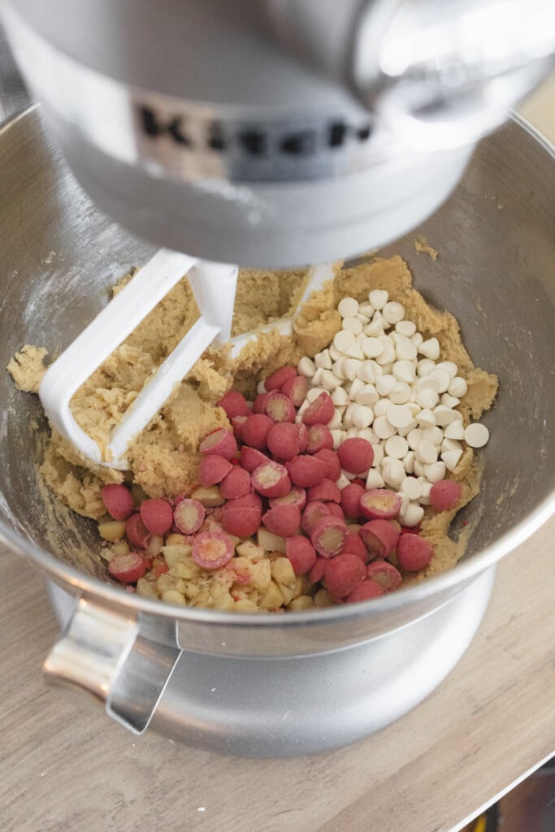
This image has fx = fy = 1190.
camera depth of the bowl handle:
41.5 centimeters
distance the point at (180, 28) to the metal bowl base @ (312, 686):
30.6 centimeters
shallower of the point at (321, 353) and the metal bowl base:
the metal bowl base
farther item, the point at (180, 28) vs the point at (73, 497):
the point at (73, 497)
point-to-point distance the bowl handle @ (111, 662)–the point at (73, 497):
16.3 centimeters
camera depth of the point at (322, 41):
30.3 centimeters
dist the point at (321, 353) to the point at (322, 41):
33.6 centimeters
